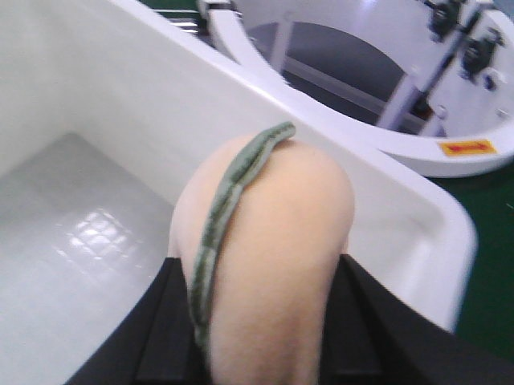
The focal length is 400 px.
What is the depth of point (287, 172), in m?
0.102
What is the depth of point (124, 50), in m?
0.290
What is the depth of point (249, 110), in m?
0.250
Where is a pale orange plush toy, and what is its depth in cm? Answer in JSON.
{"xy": [268, 253], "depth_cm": 8.9}
